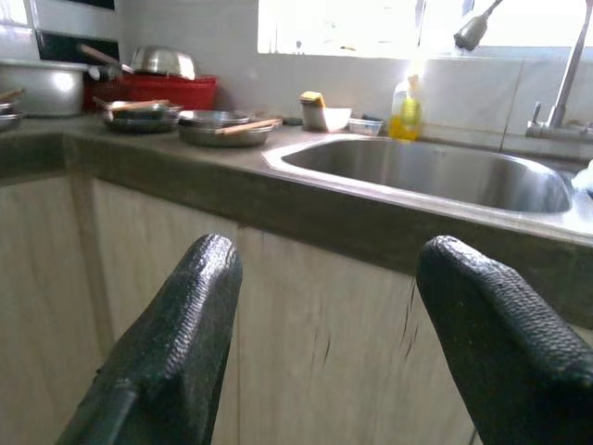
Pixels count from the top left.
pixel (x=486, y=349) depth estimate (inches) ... 3
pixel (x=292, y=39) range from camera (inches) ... 48
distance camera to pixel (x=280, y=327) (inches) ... 24
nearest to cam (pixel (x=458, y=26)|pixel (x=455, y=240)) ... pixel (x=455, y=240)
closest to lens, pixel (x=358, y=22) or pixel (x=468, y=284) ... pixel (x=468, y=284)
